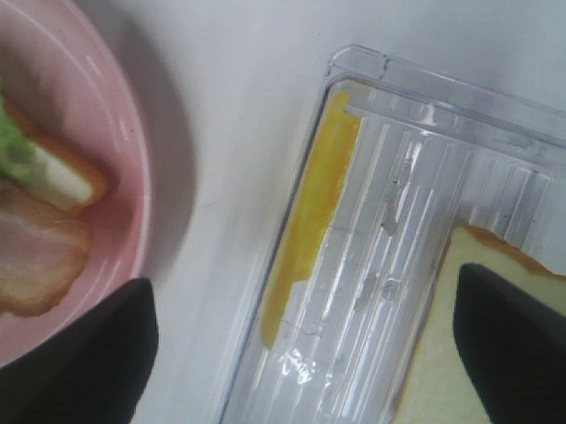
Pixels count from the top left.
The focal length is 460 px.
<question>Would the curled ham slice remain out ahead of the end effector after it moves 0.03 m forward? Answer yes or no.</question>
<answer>yes</answer>
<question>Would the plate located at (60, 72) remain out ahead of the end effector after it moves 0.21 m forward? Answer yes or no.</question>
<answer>no</answer>
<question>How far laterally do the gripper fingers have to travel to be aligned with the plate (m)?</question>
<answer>0.098 to the left</answer>
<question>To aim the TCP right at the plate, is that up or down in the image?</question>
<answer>up</answer>
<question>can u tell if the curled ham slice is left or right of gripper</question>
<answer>left</answer>
